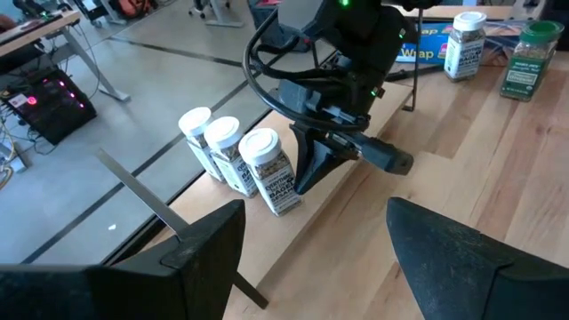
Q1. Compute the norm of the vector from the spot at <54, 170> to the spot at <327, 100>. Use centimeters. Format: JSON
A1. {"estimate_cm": 271}

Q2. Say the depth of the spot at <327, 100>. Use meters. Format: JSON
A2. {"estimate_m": 0.25}

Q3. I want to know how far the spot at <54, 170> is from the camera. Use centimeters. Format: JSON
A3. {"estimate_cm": 223}

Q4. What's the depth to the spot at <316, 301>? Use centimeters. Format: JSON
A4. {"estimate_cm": 33}

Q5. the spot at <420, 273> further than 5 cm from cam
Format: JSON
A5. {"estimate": true}

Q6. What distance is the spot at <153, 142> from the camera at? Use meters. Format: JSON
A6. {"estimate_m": 2.14}

